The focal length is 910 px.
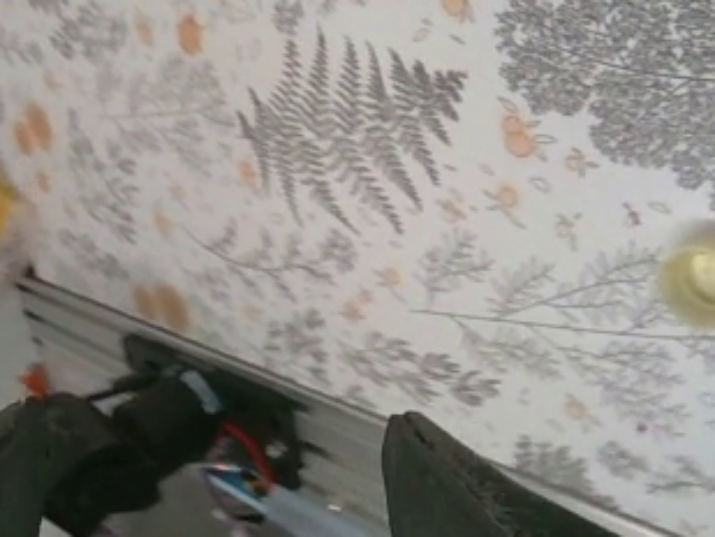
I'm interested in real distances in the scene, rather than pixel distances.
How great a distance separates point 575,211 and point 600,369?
6.7 centimetres

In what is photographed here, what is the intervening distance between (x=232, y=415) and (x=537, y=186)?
0.311 metres

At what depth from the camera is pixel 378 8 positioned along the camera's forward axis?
0.391 m

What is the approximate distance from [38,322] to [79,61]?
1.145ft

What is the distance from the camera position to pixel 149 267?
0.634 m

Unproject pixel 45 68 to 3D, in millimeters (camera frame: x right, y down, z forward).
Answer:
(-222, -143, 631)

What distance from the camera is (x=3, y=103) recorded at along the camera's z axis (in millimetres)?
709

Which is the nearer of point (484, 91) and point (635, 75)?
point (635, 75)

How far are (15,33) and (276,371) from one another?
12.62 inches

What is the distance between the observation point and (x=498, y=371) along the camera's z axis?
0.426 m

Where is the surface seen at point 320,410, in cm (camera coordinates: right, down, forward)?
(-2.3, 8.6, 54.8)

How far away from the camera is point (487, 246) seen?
401 mm

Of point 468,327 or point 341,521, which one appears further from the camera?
point 341,521

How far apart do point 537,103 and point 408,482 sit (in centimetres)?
25.2

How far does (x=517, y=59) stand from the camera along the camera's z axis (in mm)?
354

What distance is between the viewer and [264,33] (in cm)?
44.8

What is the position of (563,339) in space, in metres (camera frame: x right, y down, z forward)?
(0.084, 0.030, 0.392)

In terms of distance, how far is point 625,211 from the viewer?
34.7 centimetres

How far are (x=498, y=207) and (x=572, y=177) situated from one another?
3.9cm

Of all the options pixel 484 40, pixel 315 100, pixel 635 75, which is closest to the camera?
pixel 635 75

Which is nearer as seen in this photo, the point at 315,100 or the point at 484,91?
the point at 484,91

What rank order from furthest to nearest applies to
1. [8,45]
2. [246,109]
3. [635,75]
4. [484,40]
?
[8,45] > [246,109] > [484,40] > [635,75]

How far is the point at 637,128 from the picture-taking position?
1.086 ft
